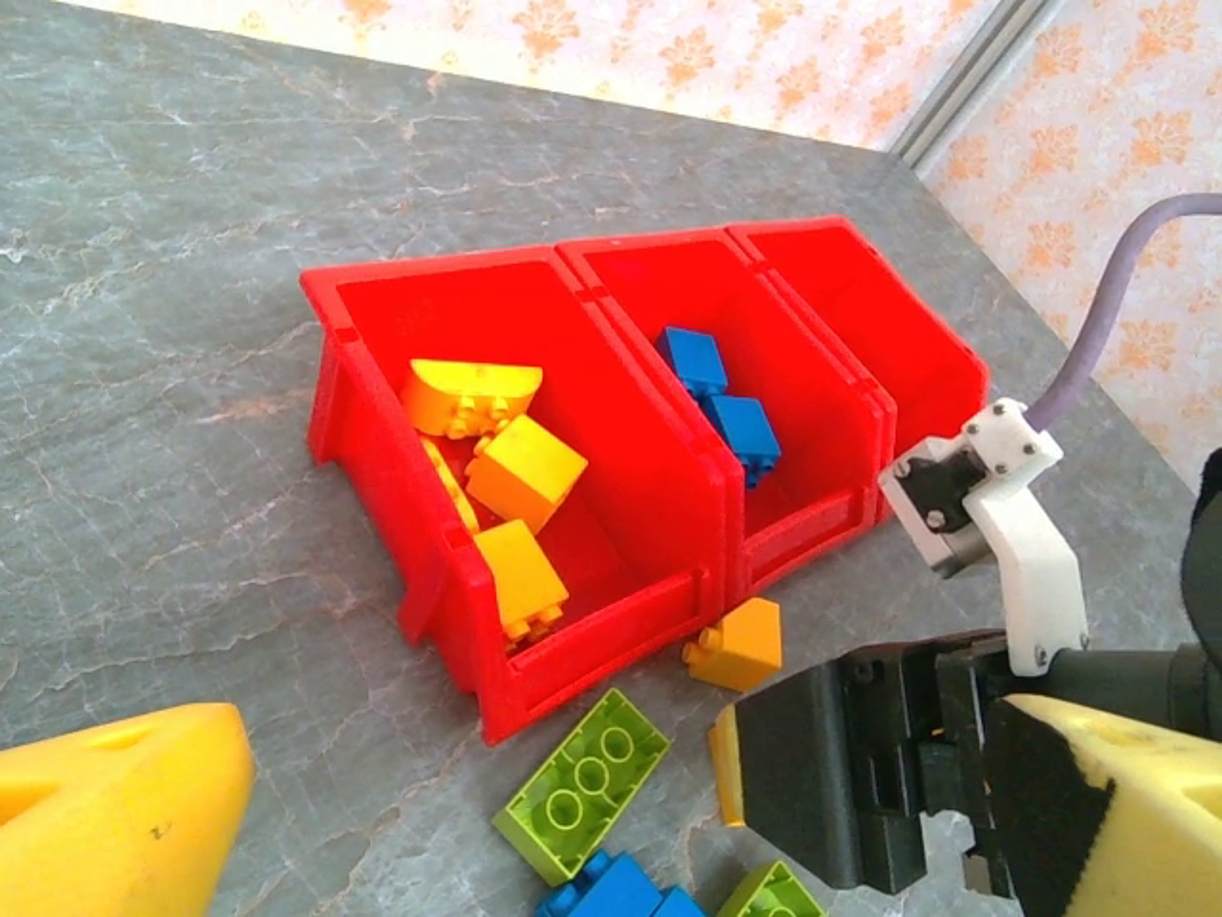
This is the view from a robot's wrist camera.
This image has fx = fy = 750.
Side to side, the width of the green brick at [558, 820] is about 3.1 cm.
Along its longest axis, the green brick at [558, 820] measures 6.6 cm.
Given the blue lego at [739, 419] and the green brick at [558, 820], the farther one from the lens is the blue lego.
